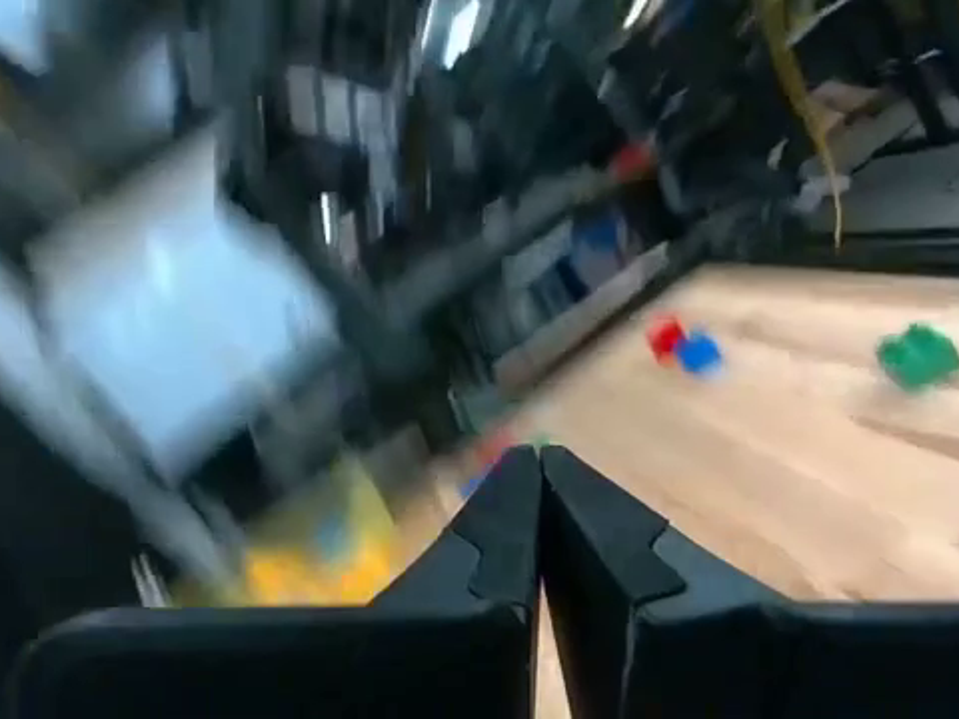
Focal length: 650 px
Which direction of camera yaw, left or right, would take the green brick @ x=920, y=358 farther from the middle of the image? Return JSON.

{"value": "left"}

Dragging the green brick @ x=920, y=358 to the left in the image: away from the centre or toward the centre? Return JSON.

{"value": "toward the centre"}

